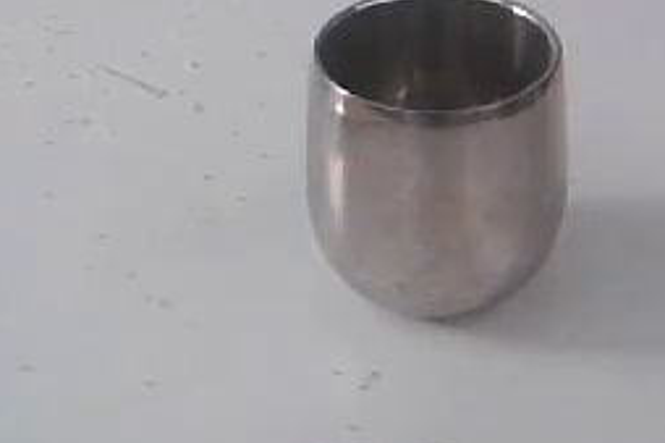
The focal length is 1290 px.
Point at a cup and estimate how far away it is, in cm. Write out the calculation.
Pixel: (438, 179)
Endpoints: (307, 154), (564, 154)
Size in the image = 564 − 307 = 257 px
Real size ≈ 6.8 cm
Depth = focal length × real size ÷ size in the image = 1290 × 6.8 ÷ 257 = 34.1 cm
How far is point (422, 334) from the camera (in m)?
0.354
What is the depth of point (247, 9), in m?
0.507
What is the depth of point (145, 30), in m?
0.495
